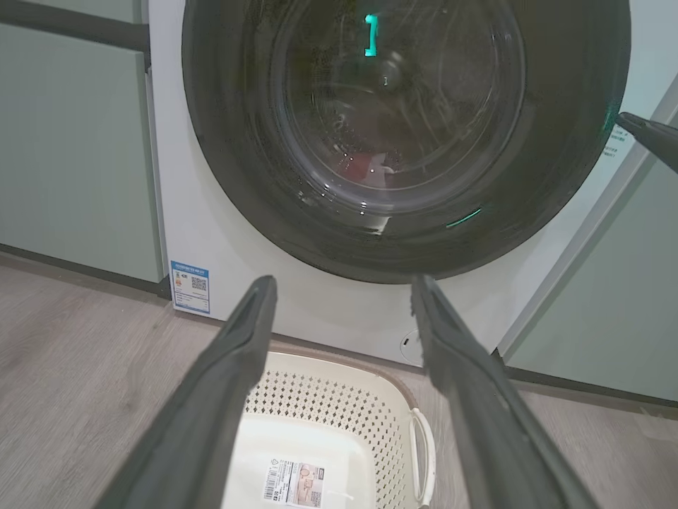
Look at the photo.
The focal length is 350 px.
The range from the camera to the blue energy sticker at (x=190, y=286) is 65.6 cm.
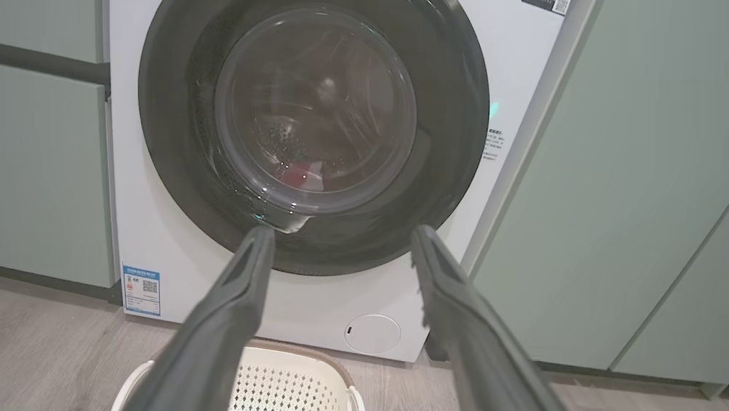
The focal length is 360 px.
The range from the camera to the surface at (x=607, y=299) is 72.7 cm.
